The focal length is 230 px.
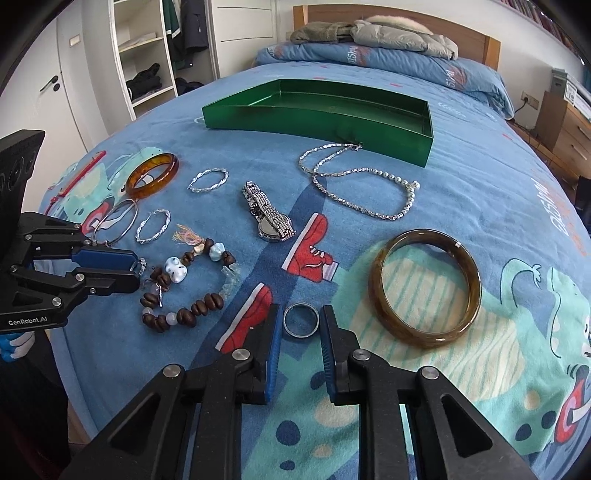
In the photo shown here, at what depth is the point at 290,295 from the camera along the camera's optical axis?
0.420ft

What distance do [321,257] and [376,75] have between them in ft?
2.956

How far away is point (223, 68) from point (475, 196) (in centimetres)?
171.1

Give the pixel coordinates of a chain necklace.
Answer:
(410, 195)

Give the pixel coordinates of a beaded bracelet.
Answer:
[192,284]

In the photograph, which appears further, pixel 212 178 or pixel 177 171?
pixel 177 171

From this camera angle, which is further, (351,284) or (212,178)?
(212,178)

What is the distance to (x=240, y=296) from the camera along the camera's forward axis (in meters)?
0.128

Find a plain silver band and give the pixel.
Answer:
(301, 319)

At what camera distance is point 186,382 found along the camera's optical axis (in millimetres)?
64

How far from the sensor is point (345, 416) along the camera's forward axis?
0.085 metres

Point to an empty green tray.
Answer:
[332,110]

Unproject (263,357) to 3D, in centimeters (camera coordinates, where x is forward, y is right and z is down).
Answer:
(7.8, -1.4, 3.9)

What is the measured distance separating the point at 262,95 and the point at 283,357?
0.436 metres

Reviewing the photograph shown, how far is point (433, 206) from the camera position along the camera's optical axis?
6.40 inches

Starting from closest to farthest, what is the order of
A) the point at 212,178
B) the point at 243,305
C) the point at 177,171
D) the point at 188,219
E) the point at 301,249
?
1. the point at 243,305
2. the point at 301,249
3. the point at 188,219
4. the point at 212,178
5. the point at 177,171

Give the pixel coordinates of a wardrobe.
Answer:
[147,55]

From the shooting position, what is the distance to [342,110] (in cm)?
29.9

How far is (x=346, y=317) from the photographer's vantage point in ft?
0.392

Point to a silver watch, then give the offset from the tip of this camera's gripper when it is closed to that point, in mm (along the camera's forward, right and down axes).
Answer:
[269, 218], offset (24, -23, -59)

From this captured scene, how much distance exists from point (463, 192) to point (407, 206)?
8.0 centimetres

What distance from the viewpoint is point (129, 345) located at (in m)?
0.108

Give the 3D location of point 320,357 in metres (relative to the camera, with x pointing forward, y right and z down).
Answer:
(0.106, 0.010, 0.053)
